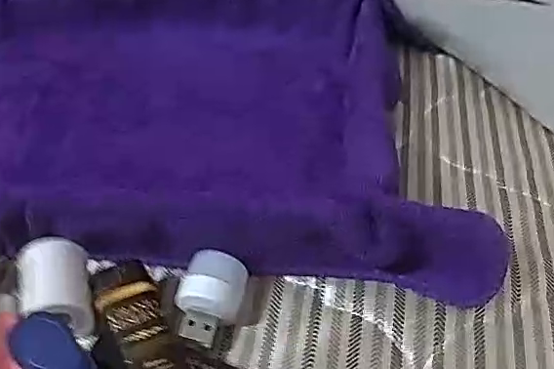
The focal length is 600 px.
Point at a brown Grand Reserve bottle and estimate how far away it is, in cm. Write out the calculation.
Position in the image: (130, 314)
Opposite edges: (126, 367), (179, 343)
Apparent size = √((179 - 126)² + (367 - 343)²) = 58 px
Real size ≈ 2.0 cm
Depth = focal length × real size / apparent size = 600 × 2.0 / 58 = 20.7 cm
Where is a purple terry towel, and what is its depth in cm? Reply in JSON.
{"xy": [156, 120], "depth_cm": 30.8}
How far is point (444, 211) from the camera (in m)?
0.210
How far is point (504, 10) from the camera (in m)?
0.278
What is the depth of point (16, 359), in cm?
18.1
